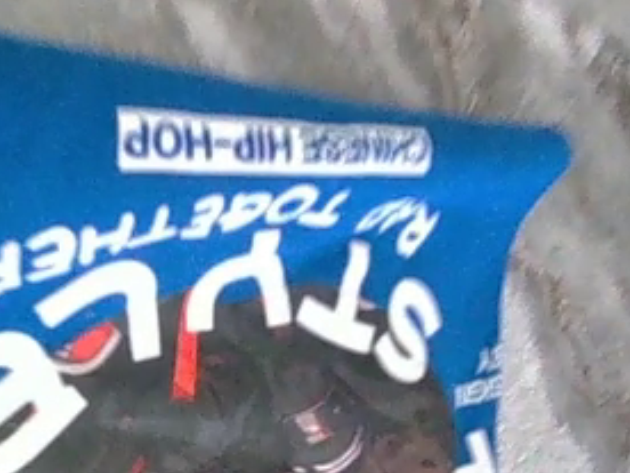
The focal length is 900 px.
Relative to the camera, is point (138, 199) nearer than point (325, 311)?
a: Yes
b: No
a: Yes
What's the spatial distance between point (138, 199) and point (325, 311)?
a: 78mm
b: 126mm
a: 78mm
What distance separates point (293, 177) from the camera?
a: 206mm
b: 355mm
a: 206mm
Depth reading at point (5, 1)?
a: 435mm
b: 199mm
b: 199mm
